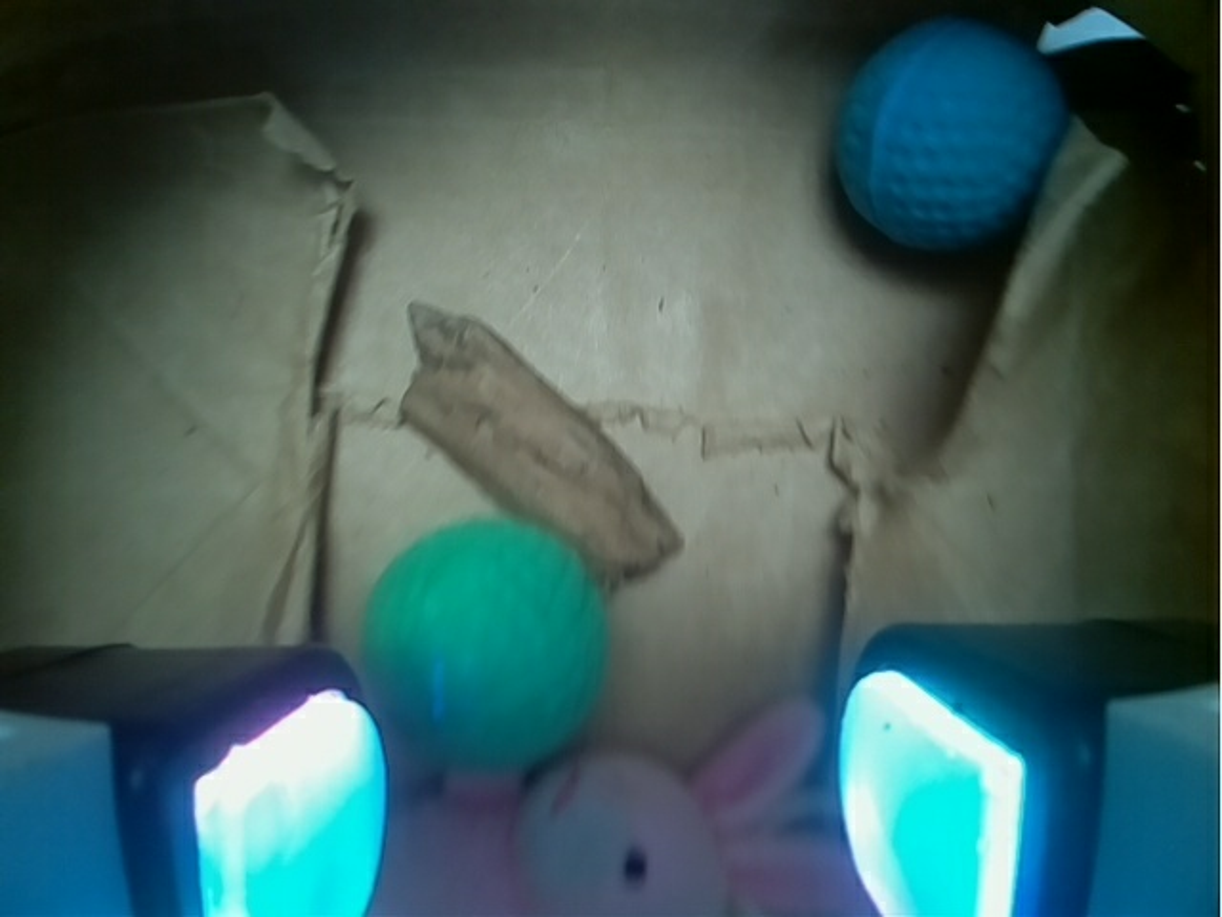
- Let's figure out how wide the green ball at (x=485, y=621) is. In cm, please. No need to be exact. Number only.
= 4
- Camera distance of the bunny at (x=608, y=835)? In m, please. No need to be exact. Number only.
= 0.09
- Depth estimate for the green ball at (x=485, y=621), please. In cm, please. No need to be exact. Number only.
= 9
